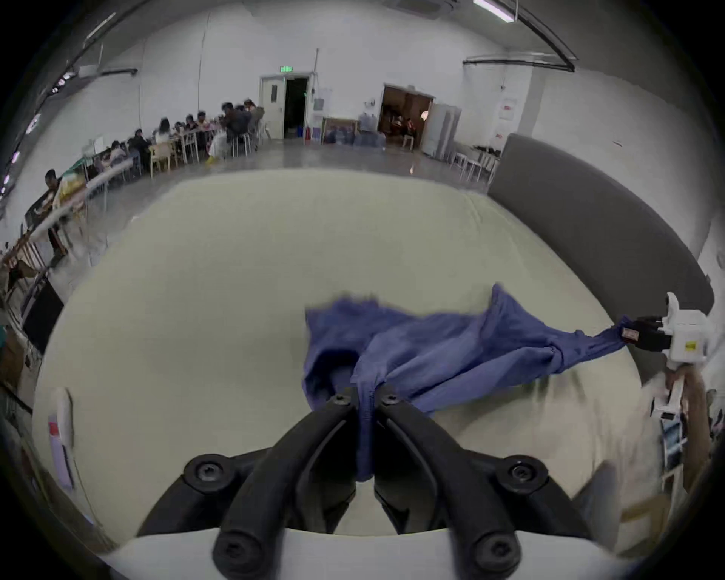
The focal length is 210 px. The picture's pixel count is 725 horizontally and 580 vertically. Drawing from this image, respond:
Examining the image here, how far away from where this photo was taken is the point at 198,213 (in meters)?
0.595

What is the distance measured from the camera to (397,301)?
0.425 meters

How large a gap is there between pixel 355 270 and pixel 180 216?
0.707 meters

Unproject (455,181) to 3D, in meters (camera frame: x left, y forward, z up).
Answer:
(-1.874, 3.737, 2.199)

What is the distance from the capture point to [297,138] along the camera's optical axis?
5185 mm

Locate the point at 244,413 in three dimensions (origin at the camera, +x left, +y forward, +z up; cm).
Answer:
(16.1, 23.3, -16.7)

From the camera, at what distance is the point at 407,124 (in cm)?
568.6

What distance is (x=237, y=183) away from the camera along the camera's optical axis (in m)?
0.815

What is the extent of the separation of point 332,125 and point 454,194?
219.26 inches

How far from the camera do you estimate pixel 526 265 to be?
2.095ft

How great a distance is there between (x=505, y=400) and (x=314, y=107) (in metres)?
6.859

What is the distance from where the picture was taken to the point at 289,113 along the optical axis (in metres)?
4.664

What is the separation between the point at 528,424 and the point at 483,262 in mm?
471

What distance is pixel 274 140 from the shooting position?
4.818 m

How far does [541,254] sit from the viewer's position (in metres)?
0.743

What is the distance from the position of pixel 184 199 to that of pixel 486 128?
28.453 feet

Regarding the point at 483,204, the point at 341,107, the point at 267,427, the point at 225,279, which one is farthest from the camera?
the point at 341,107

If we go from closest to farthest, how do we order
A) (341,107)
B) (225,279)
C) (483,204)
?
(225,279) → (483,204) → (341,107)

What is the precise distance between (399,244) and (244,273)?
0.404 meters

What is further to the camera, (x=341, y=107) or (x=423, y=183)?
(x=341, y=107)

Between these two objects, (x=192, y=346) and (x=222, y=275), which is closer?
(x=192, y=346)

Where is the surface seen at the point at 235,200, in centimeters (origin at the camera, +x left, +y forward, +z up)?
(48.4, 68.2, 34.4)
